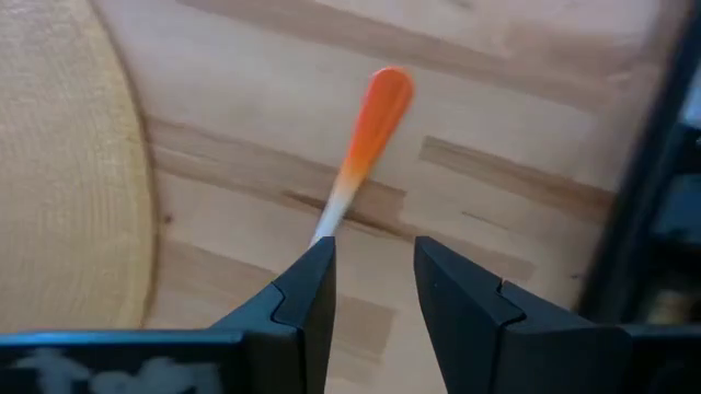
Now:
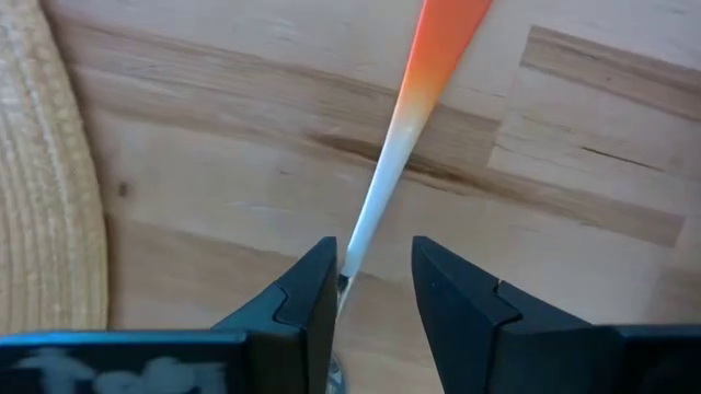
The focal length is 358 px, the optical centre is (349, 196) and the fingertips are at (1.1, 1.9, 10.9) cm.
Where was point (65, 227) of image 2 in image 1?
[128, 240]
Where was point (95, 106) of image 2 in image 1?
[161, 169]
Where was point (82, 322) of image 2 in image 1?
[129, 307]
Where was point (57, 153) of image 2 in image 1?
[133, 195]
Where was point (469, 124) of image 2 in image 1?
[386, 192]
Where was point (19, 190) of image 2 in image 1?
[105, 215]
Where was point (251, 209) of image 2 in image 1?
[246, 237]
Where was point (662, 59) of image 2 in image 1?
[510, 159]
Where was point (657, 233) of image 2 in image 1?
[517, 272]
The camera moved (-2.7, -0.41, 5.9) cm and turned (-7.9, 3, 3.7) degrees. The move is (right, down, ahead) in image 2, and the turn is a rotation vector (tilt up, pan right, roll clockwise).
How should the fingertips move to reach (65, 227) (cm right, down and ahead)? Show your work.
In image 1: (128, 240)
Lens distortion: small
Corrected for the turn = (128, 240) rotated by (7.9, -3, -3.7) degrees = (106, 206)
Disparity in x = 106 - 65 = 41 px
Pixels from centre = 106 - 349 = -243 px
Depth = (focal length · move right - pixels from centre · move ahead) / disparity = (358 · (-2.7) - (-243) · 5.9) / 41 = (-966.6 - (-1433.7)) / 41 = 467.1 / 41 = 11.4 cm
Right of the camera = (x - centre x) · depth / focal length = (65 - 349) · 11.4 / 358 = -9.0 cm
Down from the camera = (y - centre y) · depth / focal length = (227 - 196) · 11.4 / 358 = 1.0 cm
From the fingertips = (right, down, depth) - fingertips = (-9.0, 1.0, 11.4) - (1.1, 1.9, 10.9) = (-10.1, -0.9, 0.5) cm
Would closing now pinch that exact spot? no
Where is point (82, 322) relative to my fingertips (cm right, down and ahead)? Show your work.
In image 1: (129, 307)
Lens distortion: small
Corrected for the turn = (129, 307) rotated by (7.9, -3, -3.7) degrees = (117, 272)
Disparity in y = 272 - 322 = -50 px
Pixels from centre = 272 - 196 = 76 px
Depth = (focal length · move down - pixels from centre · move ahead) / disparity = (358 · (-0.41) - 76 · 5.9) / (-50) = (-146.78 - 448.4) / (-50) = -595.18 / (-50) = 11.9 cm
Right of the camera ≈ -9.0 cm
Down from the camera ≈ 4.3 cm
From the fingertips = (right, down, depth) - fingertips = (-9.0, 4.3, 11.9) - (1.1, 1.9, 10.9) = (-10.1, 2.4, 1.0) cm
Would closing now pinch that exact spot? no
